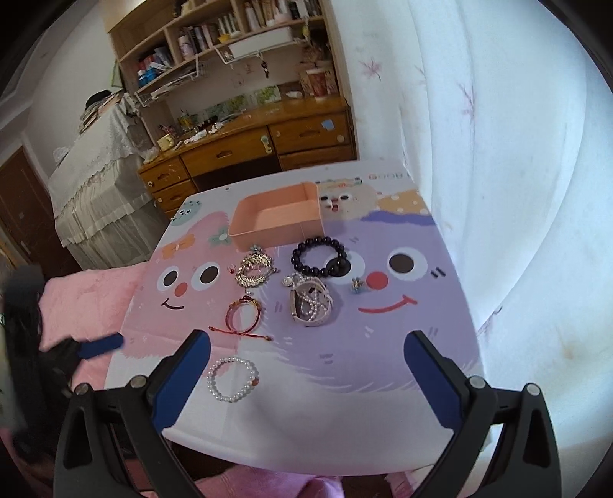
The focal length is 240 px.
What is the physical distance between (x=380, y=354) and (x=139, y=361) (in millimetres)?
422

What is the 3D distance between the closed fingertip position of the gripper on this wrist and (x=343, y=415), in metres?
0.183

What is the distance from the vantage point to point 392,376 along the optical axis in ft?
0.825

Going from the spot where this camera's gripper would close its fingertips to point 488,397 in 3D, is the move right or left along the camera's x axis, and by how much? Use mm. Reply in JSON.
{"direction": "right", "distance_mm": 61}

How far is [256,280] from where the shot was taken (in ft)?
1.285

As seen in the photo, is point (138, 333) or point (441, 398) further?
point (138, 333)

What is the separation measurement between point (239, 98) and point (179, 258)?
1282mm

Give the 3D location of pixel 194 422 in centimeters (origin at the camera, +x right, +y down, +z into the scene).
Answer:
(-16.4, 22.9, 25.3)

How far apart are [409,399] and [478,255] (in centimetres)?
19.8

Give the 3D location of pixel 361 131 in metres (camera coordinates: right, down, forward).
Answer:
(0.154, -0.380, 0.590)

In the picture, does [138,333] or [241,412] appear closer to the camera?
[241,412]

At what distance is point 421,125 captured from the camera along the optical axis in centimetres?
34.2

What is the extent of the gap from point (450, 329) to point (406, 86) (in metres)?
0.428

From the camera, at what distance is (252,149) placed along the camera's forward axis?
974 millimetres

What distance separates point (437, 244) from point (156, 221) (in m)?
1.583

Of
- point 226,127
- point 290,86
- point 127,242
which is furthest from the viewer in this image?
point 127,242

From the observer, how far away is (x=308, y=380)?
27.2 centimetres

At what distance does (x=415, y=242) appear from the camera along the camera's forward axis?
1.224ft

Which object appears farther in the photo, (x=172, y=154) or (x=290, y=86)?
(x=290, y=86)

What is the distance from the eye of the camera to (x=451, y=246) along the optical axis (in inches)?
12.89

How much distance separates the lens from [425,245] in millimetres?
364

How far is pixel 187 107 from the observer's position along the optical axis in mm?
1207

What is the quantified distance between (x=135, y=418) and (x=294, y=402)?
25.0 centimetres

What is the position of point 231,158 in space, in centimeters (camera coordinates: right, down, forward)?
(-36.4, -50.8, 101.0)

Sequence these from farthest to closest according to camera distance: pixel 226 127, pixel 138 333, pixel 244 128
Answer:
pixel 226 127
pixel 244 128
pixel 138 333

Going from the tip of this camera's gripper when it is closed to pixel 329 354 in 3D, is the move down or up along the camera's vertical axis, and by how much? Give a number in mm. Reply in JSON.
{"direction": "down", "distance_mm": 82}

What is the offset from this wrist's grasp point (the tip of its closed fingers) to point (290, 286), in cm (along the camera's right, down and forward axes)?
(-2.8, 0.1, 24.5)
